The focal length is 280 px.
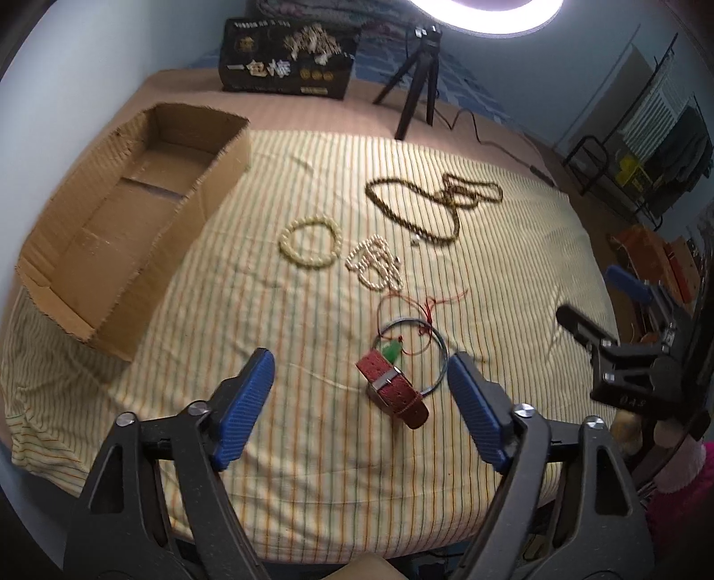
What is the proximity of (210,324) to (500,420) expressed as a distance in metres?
0.209

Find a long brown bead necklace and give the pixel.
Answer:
(424, 200)

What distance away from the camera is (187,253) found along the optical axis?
219 mm

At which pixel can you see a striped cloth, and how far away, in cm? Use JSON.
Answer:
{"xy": [312, 446], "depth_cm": 17.6}

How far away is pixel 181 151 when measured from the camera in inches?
10.30

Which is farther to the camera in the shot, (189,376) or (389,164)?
(389,164)

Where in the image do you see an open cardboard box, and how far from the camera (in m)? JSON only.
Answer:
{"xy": [130, 214], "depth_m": 0.210}

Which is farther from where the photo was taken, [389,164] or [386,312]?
[389,164]

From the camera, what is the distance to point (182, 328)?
0.626 ft

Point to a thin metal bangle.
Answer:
(443,357)

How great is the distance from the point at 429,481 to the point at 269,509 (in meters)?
0.128

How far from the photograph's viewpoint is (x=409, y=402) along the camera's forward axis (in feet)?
0.514

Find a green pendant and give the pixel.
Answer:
(393, 353)

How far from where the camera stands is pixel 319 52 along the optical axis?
33.3 centimetres

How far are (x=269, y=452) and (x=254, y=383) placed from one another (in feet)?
0.393

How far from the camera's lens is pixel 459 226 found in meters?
0.309

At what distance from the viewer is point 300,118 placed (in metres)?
0.359

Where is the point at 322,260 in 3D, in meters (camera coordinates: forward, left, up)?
(0.245, 0.032, 0.019)

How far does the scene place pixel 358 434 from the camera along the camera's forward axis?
18.8 cm

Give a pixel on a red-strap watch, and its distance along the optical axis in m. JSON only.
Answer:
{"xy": [393, 391], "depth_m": 0.158}

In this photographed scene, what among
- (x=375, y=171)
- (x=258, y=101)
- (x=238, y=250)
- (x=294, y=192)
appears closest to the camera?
(x=238, y=250)

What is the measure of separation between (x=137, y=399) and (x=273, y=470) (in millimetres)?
123

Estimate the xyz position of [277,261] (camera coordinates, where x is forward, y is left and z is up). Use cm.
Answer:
(23.8, 7.2, 1.9)
